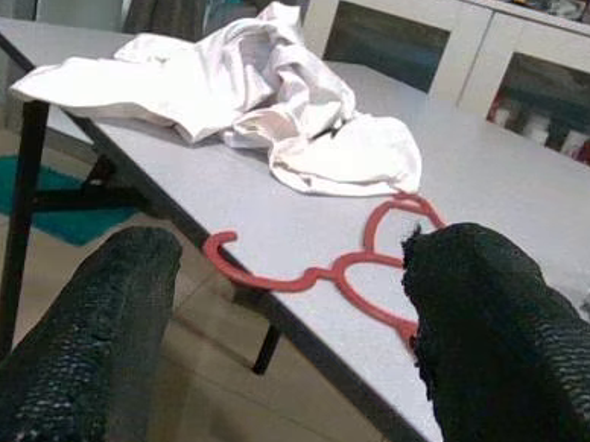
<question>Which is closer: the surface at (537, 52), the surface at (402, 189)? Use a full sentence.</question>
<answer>Between the surface at (537, 52) and the surface at (402, 189), the one closer to the camera is the surface at (402, 189).</answer>
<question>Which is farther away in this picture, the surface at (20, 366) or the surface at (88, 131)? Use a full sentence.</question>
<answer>When the surface at (20, 366) and the surface at (88, 131) are compared by camera distance, the farther is the surface at (88, 131).</answer>
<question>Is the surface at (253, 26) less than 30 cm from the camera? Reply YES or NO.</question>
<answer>NO</answer>
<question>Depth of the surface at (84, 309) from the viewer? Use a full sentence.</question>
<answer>Measured from the camera, the surface at (84, 309) is 6.9 cm away.</answer>
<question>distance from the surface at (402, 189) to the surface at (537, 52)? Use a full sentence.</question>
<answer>The distance separating the surface at (402, 189) and the surface at (537, 52) is roughly 87.6 cm.</answer>
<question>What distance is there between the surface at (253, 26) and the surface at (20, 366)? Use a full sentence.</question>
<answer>The 3D distance between the surface at (253, 26) and the surface at (20, 366) comes to 56.4 cm.</answer>
